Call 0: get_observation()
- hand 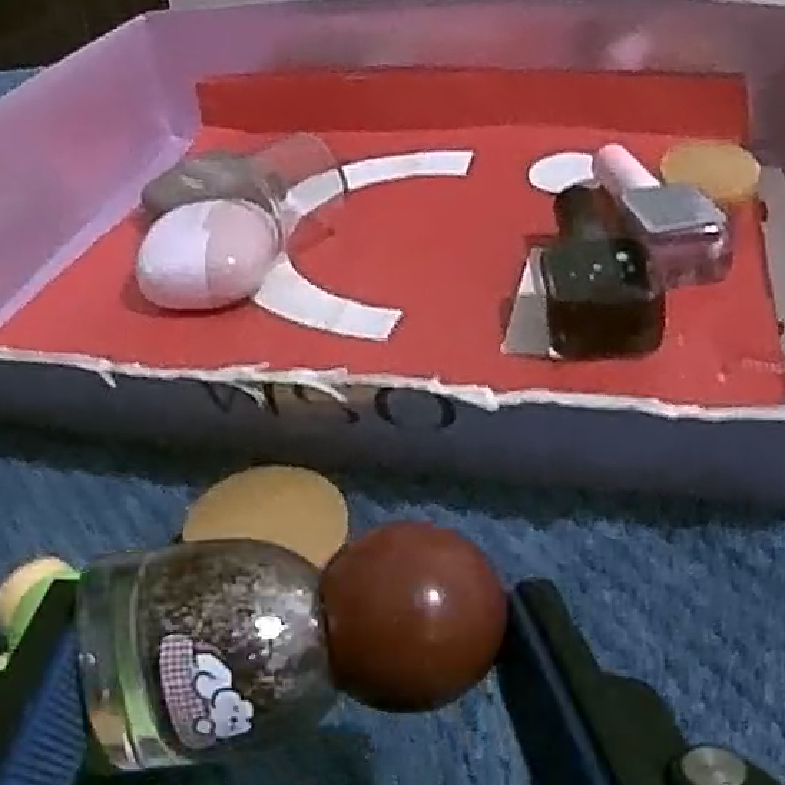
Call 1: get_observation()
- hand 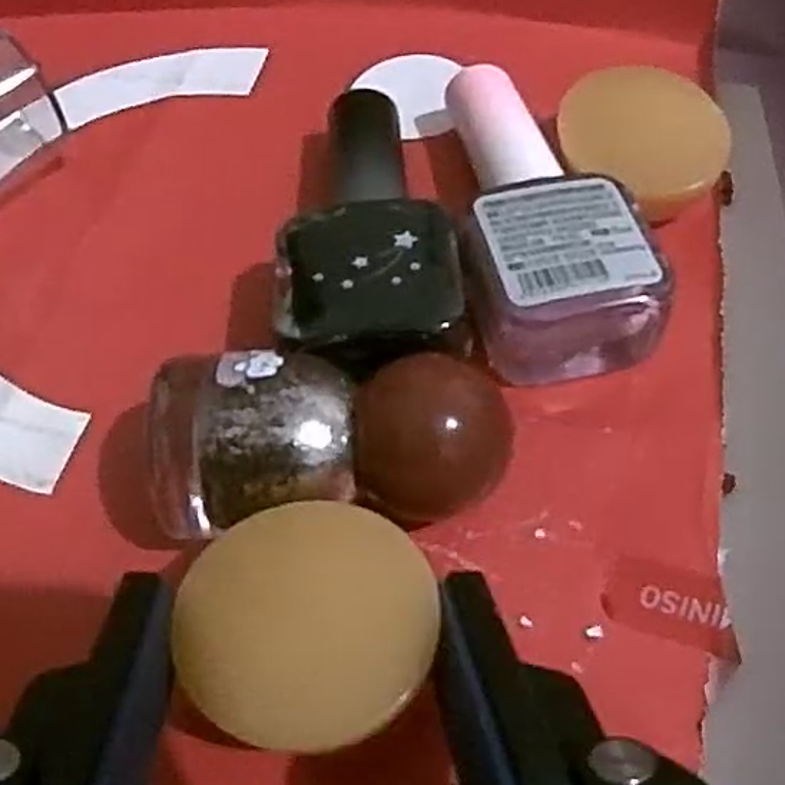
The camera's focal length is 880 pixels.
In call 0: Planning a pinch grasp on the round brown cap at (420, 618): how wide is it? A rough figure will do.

My estimate is 2 cm.

